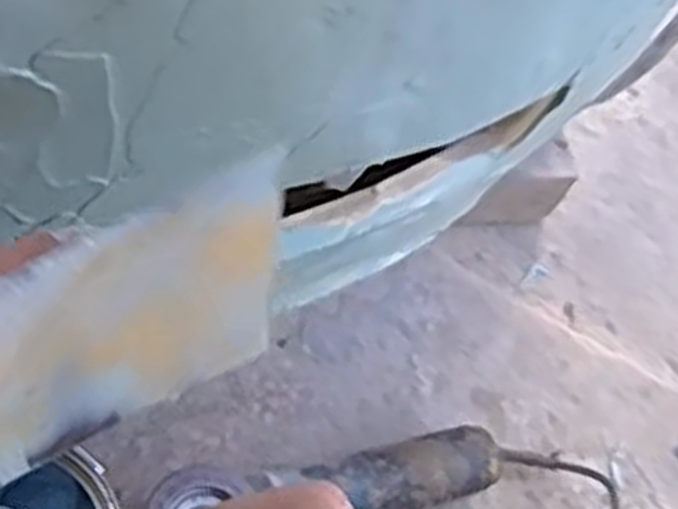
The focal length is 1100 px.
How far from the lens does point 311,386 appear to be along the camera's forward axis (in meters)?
0.946

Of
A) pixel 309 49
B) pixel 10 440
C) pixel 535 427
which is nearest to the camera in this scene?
pixel 10 440

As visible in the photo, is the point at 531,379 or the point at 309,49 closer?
the point at 309,49

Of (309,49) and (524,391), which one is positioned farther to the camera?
(524,391)

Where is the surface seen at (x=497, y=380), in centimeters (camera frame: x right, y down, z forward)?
(12.8, 10.7, 96.3)

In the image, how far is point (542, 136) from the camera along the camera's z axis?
2.018ft

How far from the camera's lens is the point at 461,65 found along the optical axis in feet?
1.541

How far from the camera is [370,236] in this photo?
59.0 centimetres

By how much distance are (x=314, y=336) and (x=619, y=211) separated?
0.309 m

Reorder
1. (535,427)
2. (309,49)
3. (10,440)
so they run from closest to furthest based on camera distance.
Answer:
(10,440)
(309,49)
(535,427)

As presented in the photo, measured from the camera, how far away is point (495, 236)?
1032 millimetres

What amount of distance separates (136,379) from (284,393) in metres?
0.628

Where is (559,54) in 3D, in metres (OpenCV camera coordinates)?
(0.093, -0.087, 0.520)

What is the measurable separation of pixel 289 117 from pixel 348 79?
2.6 cm

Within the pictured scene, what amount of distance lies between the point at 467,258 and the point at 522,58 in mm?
522

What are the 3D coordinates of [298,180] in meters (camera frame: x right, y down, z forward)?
(-0.019, -0.032, 0.488)

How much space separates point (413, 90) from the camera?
1.533ft

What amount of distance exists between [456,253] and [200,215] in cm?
72.7

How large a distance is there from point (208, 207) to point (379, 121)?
189mm

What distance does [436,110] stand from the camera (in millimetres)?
494

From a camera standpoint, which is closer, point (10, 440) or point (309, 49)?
point (10, 440)

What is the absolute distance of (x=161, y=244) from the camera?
30.0cm

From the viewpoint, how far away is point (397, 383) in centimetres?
95.9
